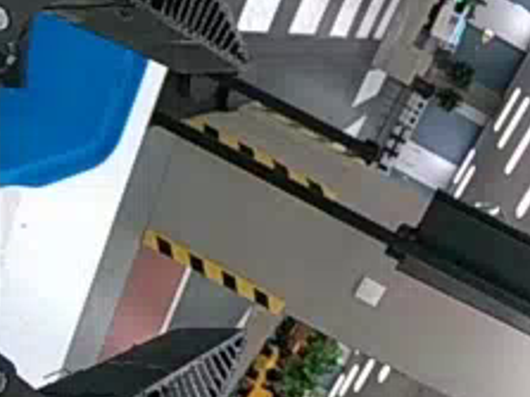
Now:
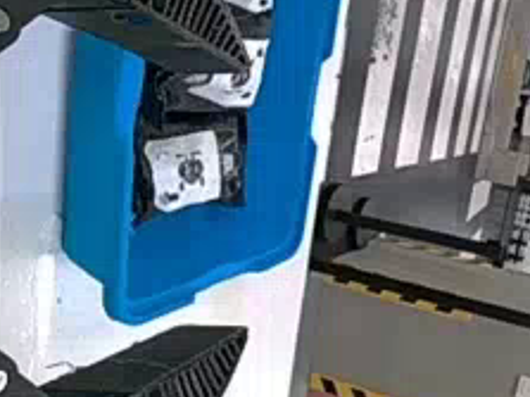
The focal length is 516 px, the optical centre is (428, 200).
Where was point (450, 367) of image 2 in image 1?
[298, 254]
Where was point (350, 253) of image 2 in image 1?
[215, 113]
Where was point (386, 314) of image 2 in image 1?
[240, 189]
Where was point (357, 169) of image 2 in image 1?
[244, 24]
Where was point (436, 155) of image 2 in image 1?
[336, 31]
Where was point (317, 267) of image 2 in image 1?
[165, 123]
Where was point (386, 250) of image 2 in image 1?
[256, 120]
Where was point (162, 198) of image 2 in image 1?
out of view
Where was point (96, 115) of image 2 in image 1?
out of view
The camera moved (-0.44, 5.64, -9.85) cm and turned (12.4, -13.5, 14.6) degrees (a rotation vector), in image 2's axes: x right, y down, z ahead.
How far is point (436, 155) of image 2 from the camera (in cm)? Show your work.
Match in image 1: (336, 31)
Lens distortion: small
With the camera's turn undone = (336, 31) rotated by (-12.4, 13.5, -14.6) degrees = (436, 161)
Disparity in y = 161 - 155 = 6 px, too small to triangulate
Estimated depth ≈ 459.7 cm
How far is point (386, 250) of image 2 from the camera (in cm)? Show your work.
Match in image 1: (256, 120)
Lens distortion: small
With the camera's turn undone = (256, 120) rotated by (-12.4, 13.5, -14.6) degrees = (383, 261)
Disparity in y = 261 - 250 = 11 px
Pixels from centre = 261 - 200 = 61 px
Depth = (focal length × move down - pixels from centre × move ahead) / disparity = (516 × 5.64 - 61 × (-9.85)) / 11 = (2910.24 - (-600.85)) / 11 = 3511.09 / 11 = 319.2 cm
